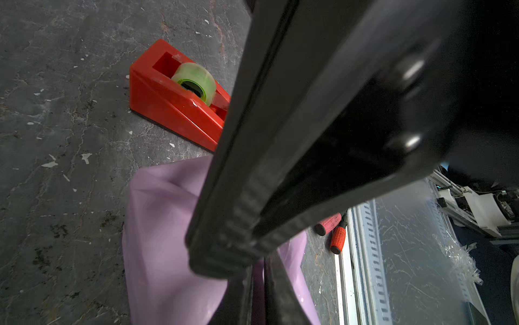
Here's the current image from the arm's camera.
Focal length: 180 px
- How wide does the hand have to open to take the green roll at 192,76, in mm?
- 27 mm.
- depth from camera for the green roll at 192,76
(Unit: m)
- 0.192 m.
